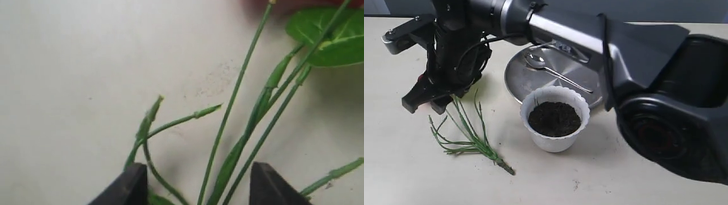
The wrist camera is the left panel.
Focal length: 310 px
- Which way, and how far, should the hand shift sideways to be centered on the green stems at x=230, y=153?
a: right 22 millimetres
b: left 22 millimetres
- a
- The green stems at x=230, y=153 — how far ahead of the fingertips along the approach axis?
a: 86 millimetres
b: 163 millimetres
c: 46 millimetres
d: 306 millimetres
- a
